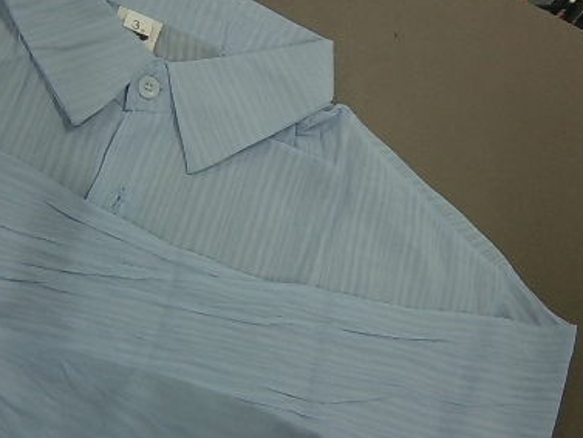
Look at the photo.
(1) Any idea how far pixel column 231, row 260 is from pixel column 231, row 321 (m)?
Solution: 0.032 meters
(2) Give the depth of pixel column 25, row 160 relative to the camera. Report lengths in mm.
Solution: 359 millimeters
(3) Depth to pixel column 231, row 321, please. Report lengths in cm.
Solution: 38.0 centimeters
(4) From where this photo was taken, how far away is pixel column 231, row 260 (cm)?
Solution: 38.9 centimeters
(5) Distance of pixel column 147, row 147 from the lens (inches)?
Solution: 15.2 inches
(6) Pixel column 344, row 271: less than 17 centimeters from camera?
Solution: no
